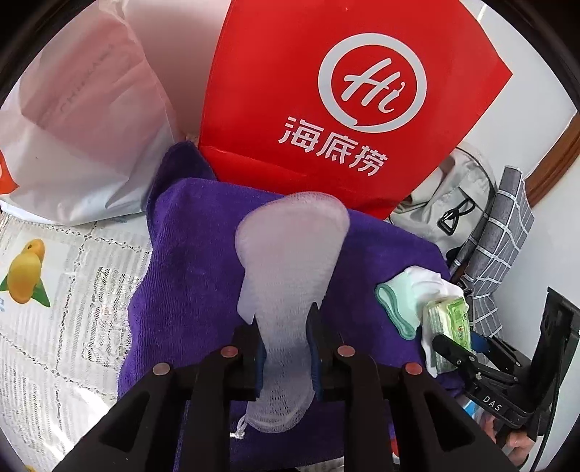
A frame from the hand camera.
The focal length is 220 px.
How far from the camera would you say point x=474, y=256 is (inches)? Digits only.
8.7
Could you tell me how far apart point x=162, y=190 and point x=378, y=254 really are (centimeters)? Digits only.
22.7
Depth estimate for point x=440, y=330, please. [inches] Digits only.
6.9
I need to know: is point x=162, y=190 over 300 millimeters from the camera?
No
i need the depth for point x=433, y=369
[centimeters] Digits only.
17.8
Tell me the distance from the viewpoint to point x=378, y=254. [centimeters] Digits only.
23.7
